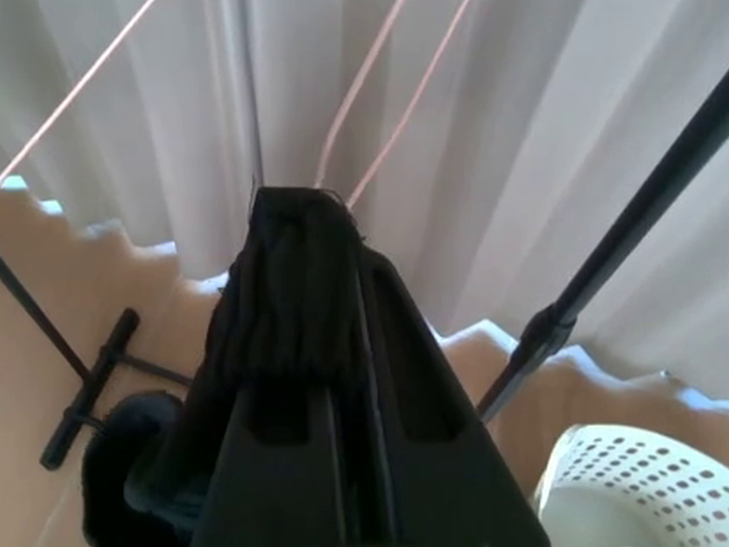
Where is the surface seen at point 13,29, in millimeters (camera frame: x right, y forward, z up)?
(-641, 983, 449)

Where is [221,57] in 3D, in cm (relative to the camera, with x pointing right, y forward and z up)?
(-22.0, 86.7, 33.1)

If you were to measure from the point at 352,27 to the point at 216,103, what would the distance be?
1.012ft

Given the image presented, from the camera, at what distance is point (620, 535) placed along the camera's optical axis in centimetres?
117.3

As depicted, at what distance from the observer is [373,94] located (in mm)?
860

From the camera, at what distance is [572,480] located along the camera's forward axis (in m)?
1.183

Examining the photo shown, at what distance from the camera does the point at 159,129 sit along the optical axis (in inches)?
39.64

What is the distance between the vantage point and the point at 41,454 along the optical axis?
117.8 centimetres

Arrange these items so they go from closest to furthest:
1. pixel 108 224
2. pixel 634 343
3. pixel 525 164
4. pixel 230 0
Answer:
1. pixel 230 0
2. pixel 525 164
3. pixel 634 343
4. pixel 108 224

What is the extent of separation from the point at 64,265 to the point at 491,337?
43.68 inches

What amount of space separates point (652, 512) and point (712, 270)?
49.2 cm

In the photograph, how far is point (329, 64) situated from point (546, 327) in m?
0.547

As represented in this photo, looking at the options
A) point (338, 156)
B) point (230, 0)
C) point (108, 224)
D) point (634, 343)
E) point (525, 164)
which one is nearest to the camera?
point (230, 0)

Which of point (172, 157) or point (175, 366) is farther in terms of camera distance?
point (175, 366)

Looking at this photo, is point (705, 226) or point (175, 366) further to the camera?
point (175, 366)

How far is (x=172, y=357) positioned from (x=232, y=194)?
43.0 cm

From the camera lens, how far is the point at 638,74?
80.2 centimetres

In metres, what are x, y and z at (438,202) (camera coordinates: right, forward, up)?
(0.130, 1.074, 0.129)

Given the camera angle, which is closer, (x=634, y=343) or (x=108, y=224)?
(x=634, y=343)

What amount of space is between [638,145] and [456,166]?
0.259 m

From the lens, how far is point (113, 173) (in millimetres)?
1197

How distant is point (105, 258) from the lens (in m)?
1.463

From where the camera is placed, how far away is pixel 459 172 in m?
0.985
